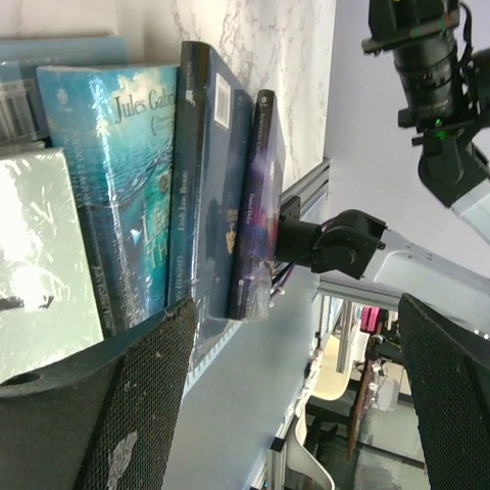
<question>How much space is there between your fingertips and the dark blue book at pixel column 248, row 303?</question>
<answer>0.208 m.</answer>
<question>Q: how far are the fingertips from the pale grey book at pixel column 31, row 300?</question>
<answer>0.125 m.</answer>
